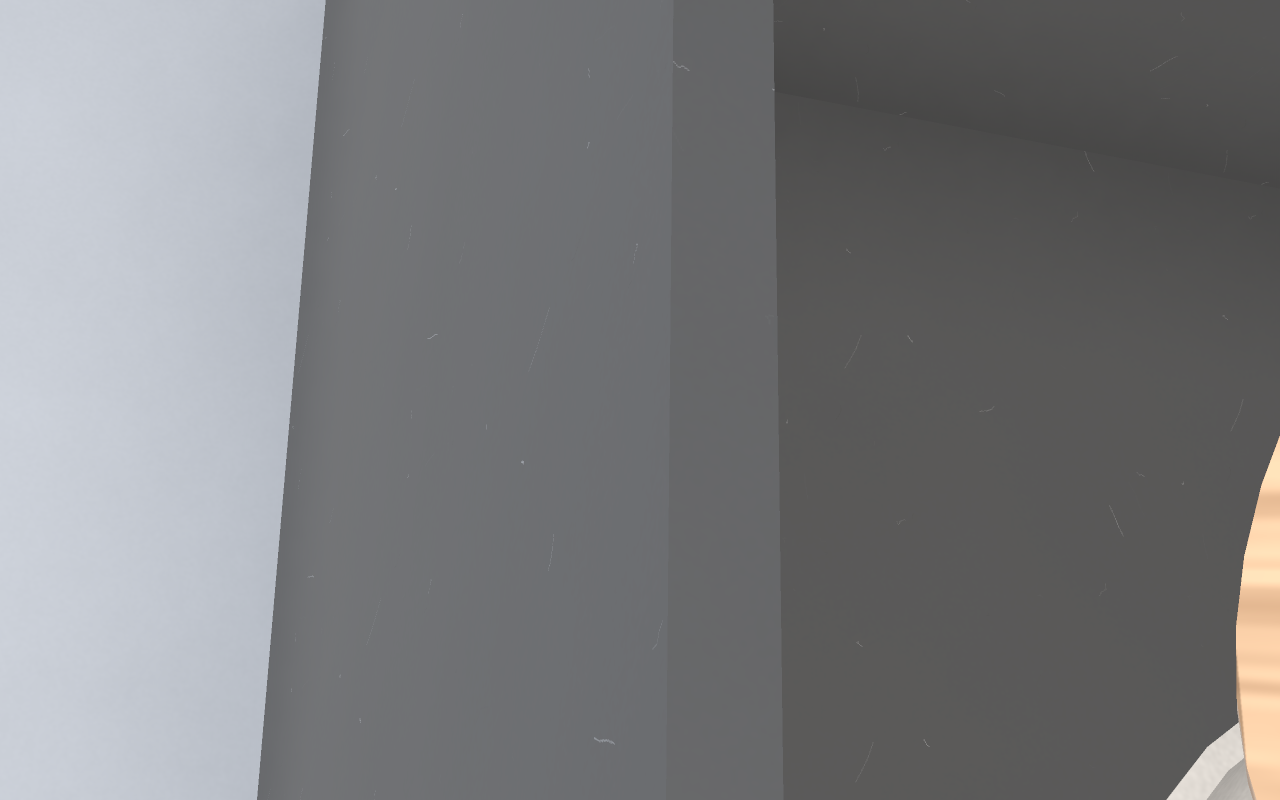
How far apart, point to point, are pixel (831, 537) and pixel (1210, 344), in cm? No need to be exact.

Around 8 cm, point to point.

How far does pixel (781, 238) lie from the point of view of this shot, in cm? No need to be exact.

Close to 38 cm.

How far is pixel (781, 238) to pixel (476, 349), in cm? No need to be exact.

Best guess: 16 cm.

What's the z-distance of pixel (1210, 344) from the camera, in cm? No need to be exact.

Pixel (1210, 344) sits about 40 cm away.

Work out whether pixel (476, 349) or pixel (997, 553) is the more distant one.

I'd go with pixel (997, 553).

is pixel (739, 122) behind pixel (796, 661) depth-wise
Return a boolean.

false

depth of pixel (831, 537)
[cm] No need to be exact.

The camera is 36 cm from pixel (831, 537).

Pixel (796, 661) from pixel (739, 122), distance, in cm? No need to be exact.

Roughly 18 cm in a straight line.

